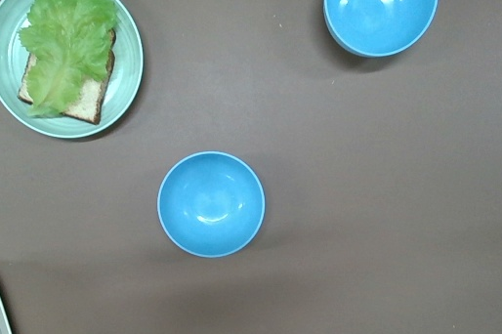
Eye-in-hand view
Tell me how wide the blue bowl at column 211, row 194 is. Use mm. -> around 134 mm
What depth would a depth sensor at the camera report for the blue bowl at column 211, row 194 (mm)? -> around 508 mm
